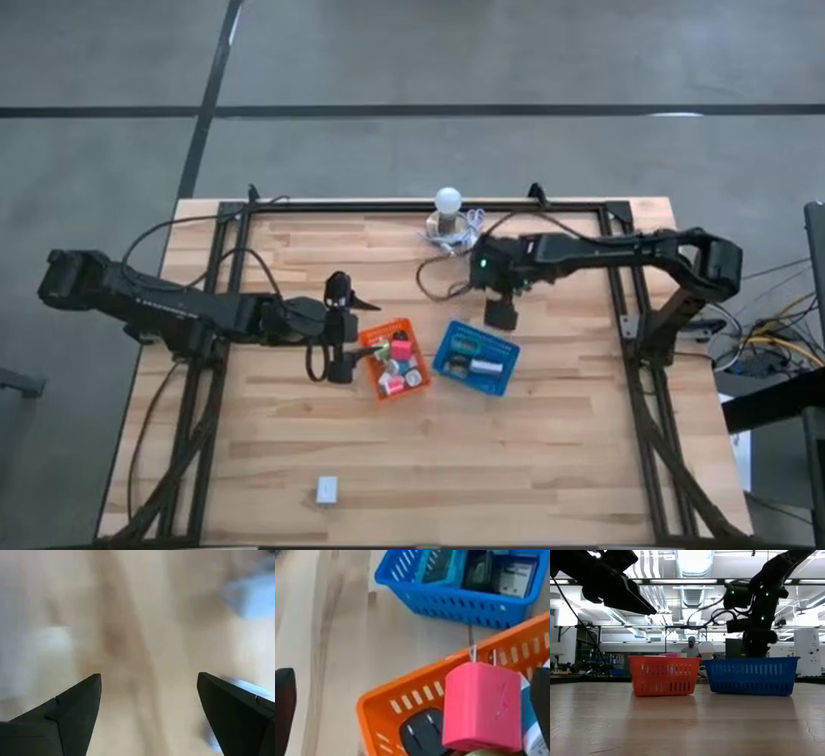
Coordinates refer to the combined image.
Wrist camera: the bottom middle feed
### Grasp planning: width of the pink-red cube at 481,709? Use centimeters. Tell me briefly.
About 3.7 centimeters across.

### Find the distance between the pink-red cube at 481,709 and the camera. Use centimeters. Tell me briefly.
The camera is 18.4 centimeters from the pink-red cube at 481,709.

